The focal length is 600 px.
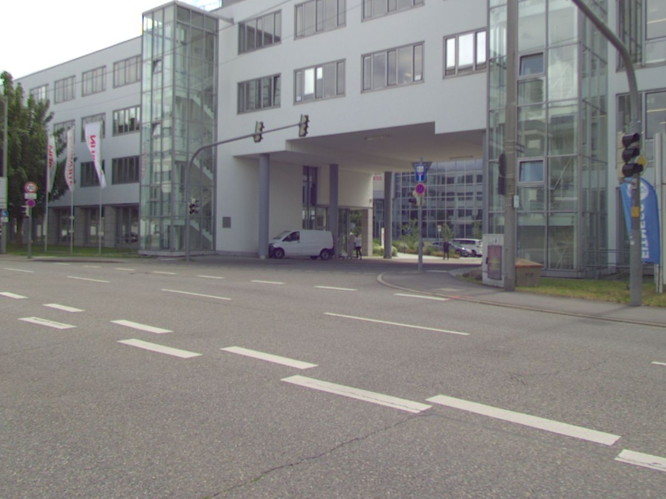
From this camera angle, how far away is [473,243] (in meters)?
64.6

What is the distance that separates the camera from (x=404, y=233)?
63.8 m

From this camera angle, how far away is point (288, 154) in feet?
126

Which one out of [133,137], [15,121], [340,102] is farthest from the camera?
[133,137]

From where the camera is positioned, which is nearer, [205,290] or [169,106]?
[205,290]

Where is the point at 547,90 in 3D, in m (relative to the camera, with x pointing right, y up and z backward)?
(7.37, 5.33, -20.32)

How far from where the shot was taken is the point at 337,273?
18.6 metres

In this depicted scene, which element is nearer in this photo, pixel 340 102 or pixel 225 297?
pixel 225 297

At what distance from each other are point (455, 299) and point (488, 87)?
1217cm

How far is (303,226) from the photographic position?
3814 cm

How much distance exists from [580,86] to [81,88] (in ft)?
133

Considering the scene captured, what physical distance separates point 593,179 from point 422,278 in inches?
330

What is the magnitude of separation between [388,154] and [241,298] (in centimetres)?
3204

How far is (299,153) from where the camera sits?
37.5 m

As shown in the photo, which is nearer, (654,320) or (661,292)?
(654,320)

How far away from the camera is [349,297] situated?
39.1ft

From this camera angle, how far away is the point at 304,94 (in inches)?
1377

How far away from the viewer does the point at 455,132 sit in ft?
95.2

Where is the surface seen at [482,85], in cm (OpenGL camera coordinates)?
(669, 713, -2635)

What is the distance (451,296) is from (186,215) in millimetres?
21256

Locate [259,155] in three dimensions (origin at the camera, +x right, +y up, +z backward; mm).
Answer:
(-4760, 6011, -38790)

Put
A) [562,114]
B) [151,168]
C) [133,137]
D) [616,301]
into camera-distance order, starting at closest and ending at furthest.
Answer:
[616,301], [562,114], [151,168], [133,137]

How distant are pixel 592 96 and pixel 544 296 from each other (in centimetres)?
1122
